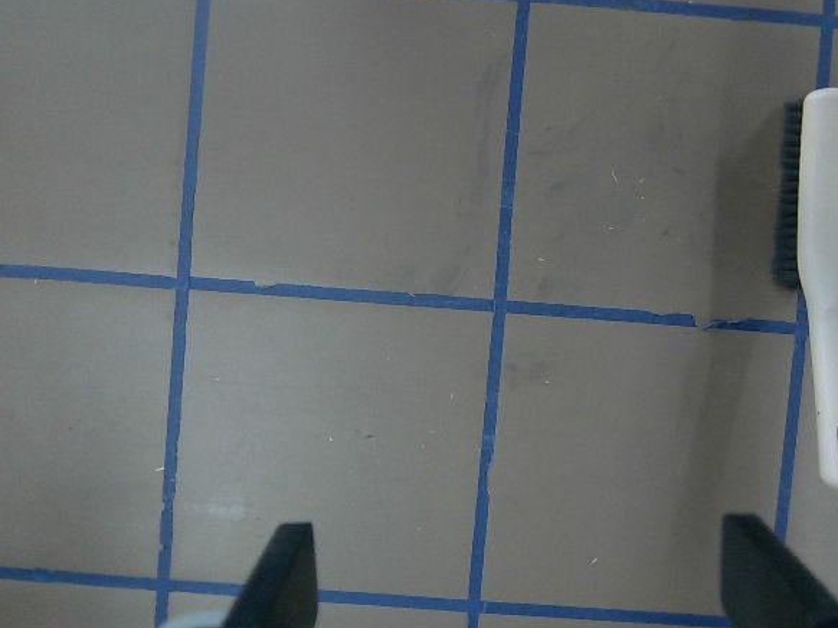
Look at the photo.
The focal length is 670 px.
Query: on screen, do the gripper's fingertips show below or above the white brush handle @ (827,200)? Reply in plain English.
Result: The gripper's fingertips appear below the white brush handle @ (827,200) in the photo.
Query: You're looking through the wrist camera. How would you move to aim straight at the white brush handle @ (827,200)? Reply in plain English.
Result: Go 23.7 centimeters right and 9.0 centimeters up.
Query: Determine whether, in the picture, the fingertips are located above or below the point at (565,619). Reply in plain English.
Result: In the picture, the fingertips are above the point at (565,619).
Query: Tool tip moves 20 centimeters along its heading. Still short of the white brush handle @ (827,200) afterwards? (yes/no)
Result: Yes
